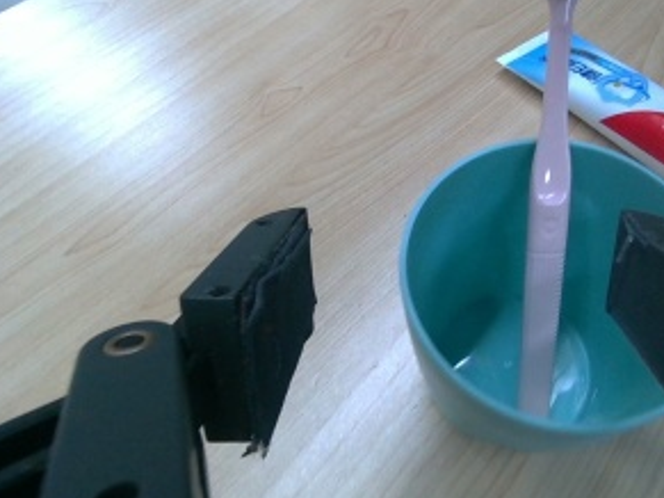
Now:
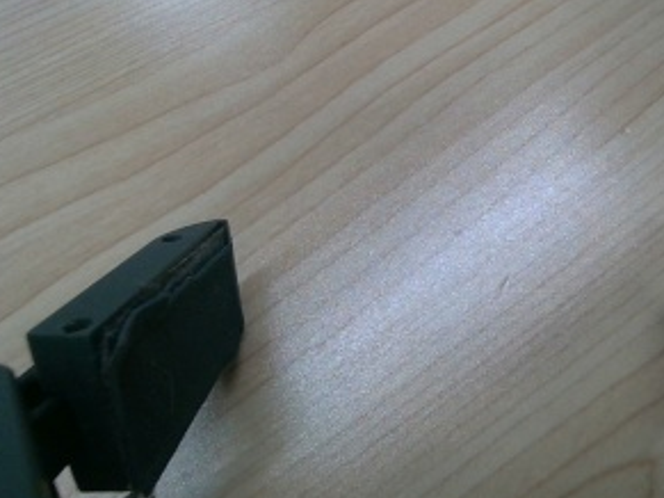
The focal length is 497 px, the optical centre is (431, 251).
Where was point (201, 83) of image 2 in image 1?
out of view
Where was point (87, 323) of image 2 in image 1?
on the gripper
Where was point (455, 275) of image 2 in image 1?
out of view
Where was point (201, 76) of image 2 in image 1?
out of view
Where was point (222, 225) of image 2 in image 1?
on the gripper
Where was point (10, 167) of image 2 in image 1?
out of view
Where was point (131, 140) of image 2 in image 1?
out of view
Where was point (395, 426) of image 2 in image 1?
out of view
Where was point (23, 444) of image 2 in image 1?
on the gripper
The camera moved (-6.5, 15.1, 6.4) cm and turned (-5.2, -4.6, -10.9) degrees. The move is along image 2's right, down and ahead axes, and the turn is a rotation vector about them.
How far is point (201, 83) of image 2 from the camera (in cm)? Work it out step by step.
In image 1: out of view, so can't triangulate
Depth ≈ 12.4 cm
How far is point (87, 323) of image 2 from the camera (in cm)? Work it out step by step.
In image 1: it moves with the camera, so can't triangulate
Depth ≈ 5.8 cm
